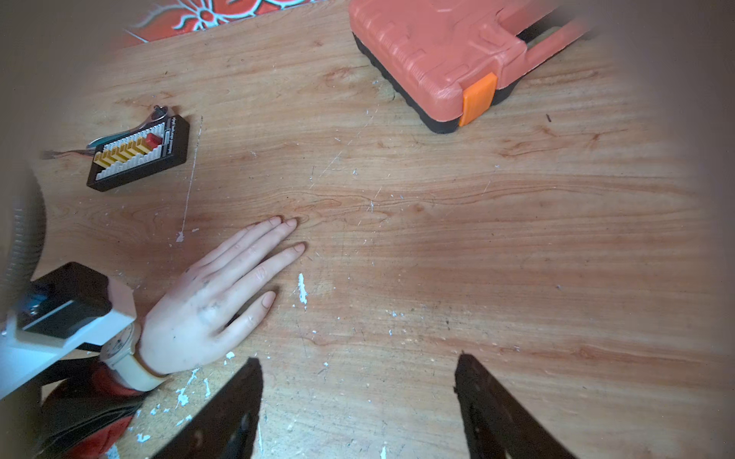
**Which direction and how far sideways to align the fingertips with the watch at (119, 345)? Reply in plain English.**
The arm's lateral step to align the jaws with the watch at (119, 345) is 20.7 centimetres to the left.

**By how much should the gripper move forward to bring its tips level with the watch at (119, 345)? Reply in plain English.**
Counting only the direction the gripper points, the watch at (119, 345) is ahead of the jaw tips by 9.0 centimetres.

